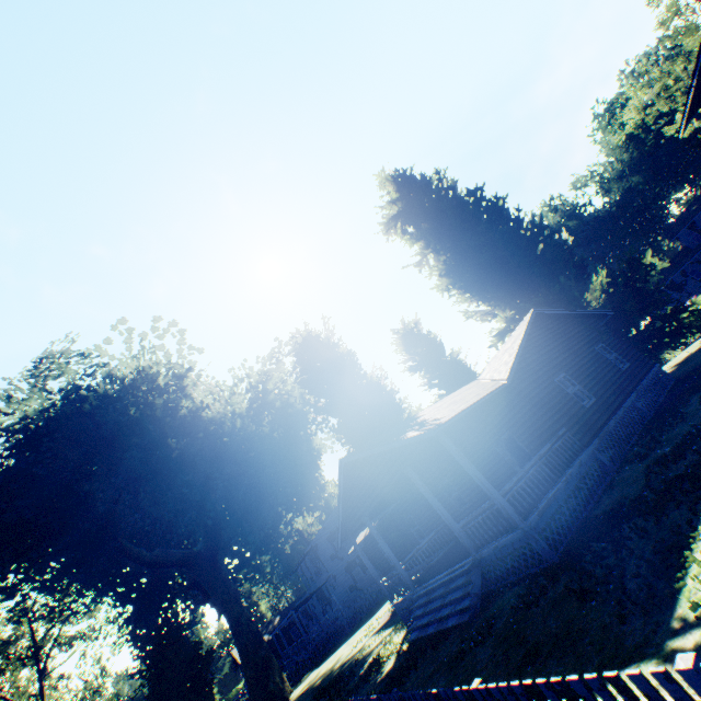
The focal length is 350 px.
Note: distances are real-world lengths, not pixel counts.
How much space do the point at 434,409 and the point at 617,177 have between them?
89.0 m

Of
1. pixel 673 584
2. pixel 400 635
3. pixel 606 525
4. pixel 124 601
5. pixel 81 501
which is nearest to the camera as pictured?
pixel 673 584

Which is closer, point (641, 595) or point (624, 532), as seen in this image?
point (641, 595)

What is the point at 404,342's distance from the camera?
33.4 m

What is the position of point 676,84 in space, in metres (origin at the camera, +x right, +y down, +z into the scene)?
(31.75, -25.88, 34.16)

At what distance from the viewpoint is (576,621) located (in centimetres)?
625

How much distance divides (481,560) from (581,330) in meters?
13.7

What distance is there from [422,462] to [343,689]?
996 centimetres

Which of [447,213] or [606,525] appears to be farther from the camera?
[447,213]

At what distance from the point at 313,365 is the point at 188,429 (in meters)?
10.4

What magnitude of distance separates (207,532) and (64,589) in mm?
8940

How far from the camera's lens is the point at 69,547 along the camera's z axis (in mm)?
21922

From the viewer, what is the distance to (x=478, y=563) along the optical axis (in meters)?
11.5

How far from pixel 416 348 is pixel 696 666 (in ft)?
107

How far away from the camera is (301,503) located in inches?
1189

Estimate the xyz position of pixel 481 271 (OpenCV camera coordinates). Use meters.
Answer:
(9.04, -5.49, 24.22)

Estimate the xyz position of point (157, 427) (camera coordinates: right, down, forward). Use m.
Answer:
(-12.01, 4.80, 21.78)

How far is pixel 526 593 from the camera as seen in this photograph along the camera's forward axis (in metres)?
9.02

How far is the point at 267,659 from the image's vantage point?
25.3m

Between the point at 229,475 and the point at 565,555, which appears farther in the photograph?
the point at 229,475

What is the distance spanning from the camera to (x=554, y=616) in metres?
6.98

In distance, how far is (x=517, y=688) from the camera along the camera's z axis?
10.7 ft

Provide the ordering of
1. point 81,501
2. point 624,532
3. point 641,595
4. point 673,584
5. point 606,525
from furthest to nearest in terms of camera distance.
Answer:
1. point 81,501
2. point 606,525
3. point 624,532
4. point 641,595
5. point 673,584
